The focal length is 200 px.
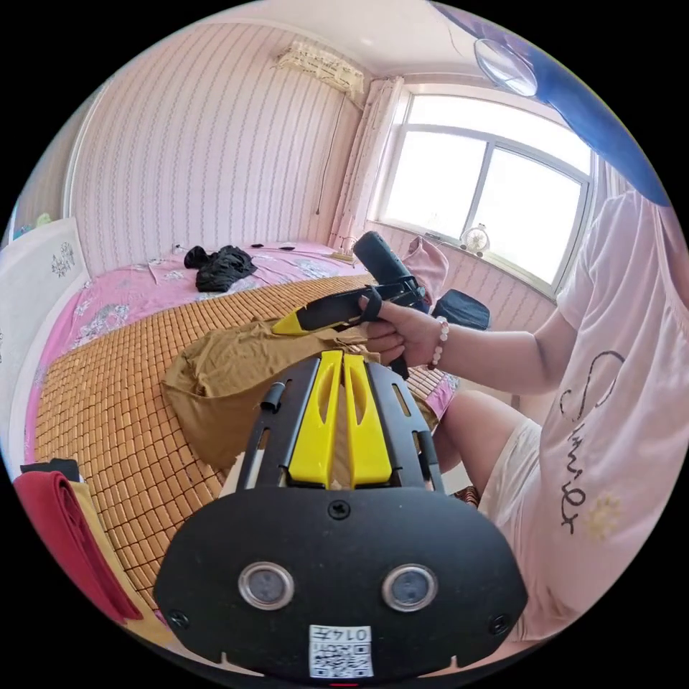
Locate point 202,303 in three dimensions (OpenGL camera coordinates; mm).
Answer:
(-546, 182, -643)

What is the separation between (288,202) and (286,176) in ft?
0.86

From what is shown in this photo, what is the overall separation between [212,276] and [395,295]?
0.86m

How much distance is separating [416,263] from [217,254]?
41.17 inches

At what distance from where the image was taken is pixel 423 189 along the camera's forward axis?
149.9cm

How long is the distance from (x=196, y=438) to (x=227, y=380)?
0.499 feet

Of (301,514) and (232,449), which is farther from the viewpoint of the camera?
(232,449)

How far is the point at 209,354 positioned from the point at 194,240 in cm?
145.7

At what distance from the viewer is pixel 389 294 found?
229 millimetres

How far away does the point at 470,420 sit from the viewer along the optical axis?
1.381 ft

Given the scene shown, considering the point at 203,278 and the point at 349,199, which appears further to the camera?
the point at 349,199

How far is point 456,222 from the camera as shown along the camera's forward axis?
4.703 feet

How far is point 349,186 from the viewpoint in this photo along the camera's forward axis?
5.552 ft

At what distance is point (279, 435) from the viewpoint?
71mm

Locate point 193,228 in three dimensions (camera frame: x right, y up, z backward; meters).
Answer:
(-1.202, 0.962, -1.136)

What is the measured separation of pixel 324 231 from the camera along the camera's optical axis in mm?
2003

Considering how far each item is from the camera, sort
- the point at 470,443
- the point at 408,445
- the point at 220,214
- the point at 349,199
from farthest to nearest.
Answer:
the point at 349,199
the point at 220,214
the point at 470,443
the point at 408,445

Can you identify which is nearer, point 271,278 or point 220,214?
point 271,278

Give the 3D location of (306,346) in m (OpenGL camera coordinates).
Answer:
(-0.114, 0.014, -0.564)

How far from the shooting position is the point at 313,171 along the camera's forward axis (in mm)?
1486

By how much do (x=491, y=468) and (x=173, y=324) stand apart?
0.94m

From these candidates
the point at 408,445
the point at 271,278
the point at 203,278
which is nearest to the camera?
the point at 408,445

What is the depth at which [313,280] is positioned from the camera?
100.6 centimetres
